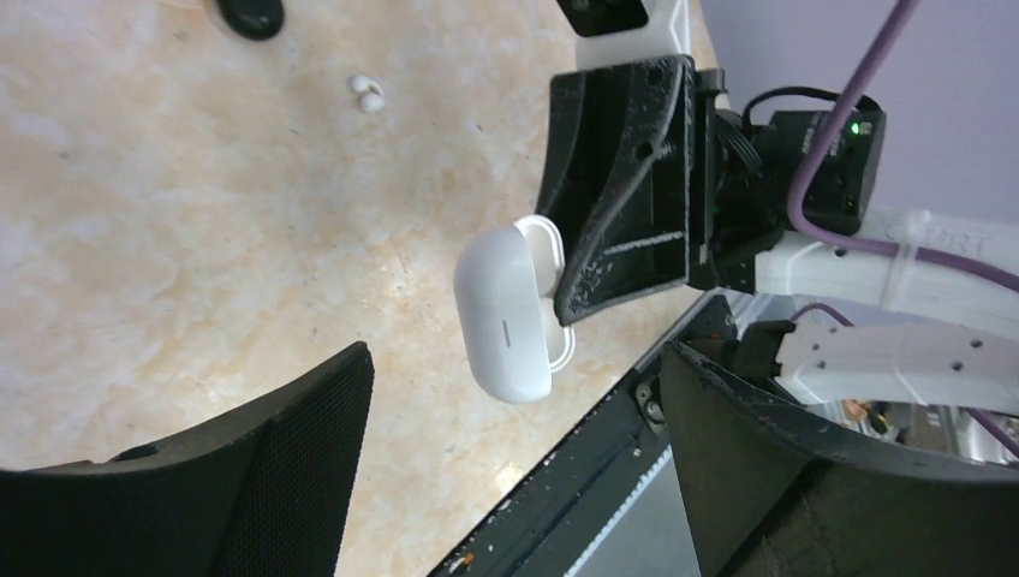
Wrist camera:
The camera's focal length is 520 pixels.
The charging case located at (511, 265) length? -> 63 millimetres
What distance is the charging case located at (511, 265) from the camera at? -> 171 millimetres
